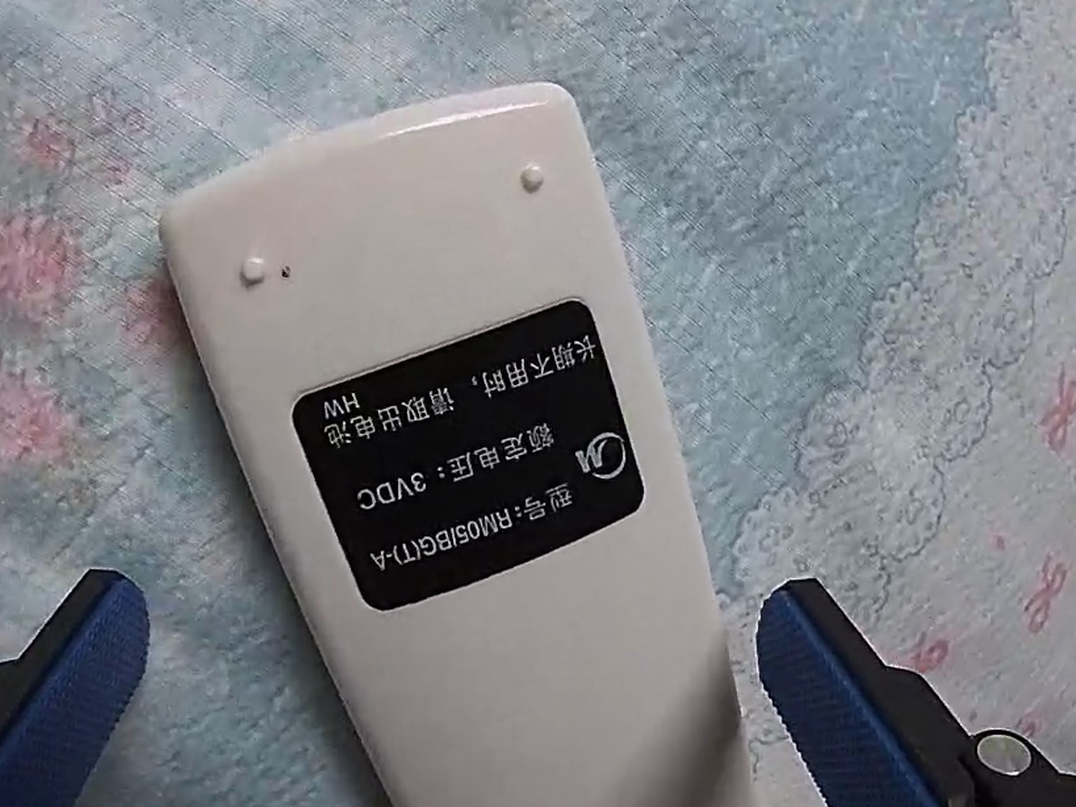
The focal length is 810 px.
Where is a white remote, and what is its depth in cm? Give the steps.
Position in the image: (457, 532)
Edges: (305, 615), (689, 487)
Span in the image = √((689 - 305)² + (615 - 487)²) = 405 px
True span ≈ 4.8 cm
Distance = focal length × true span / span in the image = 810 × 4.8 / 405 = 9.6 cm
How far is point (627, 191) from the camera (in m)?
0.10
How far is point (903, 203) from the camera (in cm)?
11.0
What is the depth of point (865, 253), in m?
0.11
